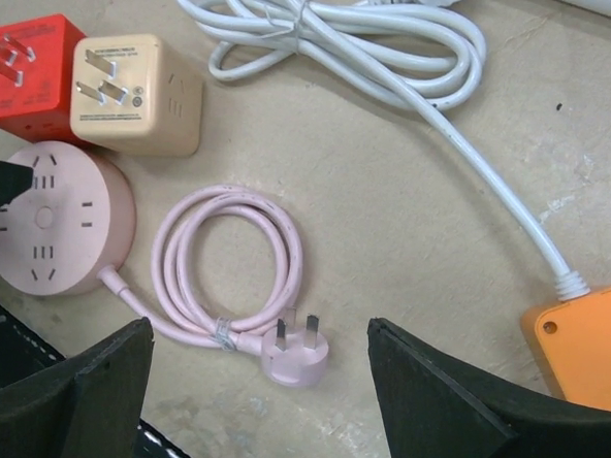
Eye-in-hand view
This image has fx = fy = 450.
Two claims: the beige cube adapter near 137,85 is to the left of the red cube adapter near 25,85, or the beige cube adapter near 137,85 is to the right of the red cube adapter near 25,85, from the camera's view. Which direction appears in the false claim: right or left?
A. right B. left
B
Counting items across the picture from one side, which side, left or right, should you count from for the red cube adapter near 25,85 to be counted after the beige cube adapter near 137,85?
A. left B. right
B
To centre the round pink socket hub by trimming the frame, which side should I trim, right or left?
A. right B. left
A
